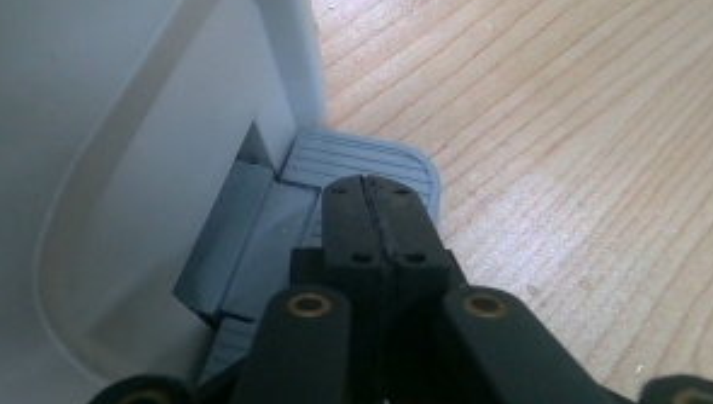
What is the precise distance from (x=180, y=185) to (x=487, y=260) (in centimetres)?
7.3

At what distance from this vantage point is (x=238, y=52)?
0.095 m

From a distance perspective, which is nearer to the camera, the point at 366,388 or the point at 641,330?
the point at 366,388

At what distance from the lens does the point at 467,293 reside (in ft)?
0.248

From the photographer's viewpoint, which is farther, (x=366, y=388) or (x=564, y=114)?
(x=564, y=114)

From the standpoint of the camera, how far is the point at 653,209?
0.417 ft

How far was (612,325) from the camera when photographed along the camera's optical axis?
4.55 inches

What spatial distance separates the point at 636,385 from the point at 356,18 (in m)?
0.127

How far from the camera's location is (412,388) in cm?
8.2

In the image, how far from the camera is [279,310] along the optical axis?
0.069 metres

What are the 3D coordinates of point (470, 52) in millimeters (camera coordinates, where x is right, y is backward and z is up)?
(33, -157, 44)

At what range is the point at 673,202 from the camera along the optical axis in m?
0.128

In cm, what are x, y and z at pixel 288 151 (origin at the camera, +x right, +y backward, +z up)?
(-1.7, -12.7, 1.2)

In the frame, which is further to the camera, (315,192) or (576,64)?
(576,64)

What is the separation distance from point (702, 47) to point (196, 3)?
0.138 m

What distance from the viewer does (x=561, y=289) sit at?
0.120 m

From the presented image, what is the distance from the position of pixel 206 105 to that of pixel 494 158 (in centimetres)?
7.9

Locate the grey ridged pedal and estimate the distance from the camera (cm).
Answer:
(356, 160), 12.3 cm
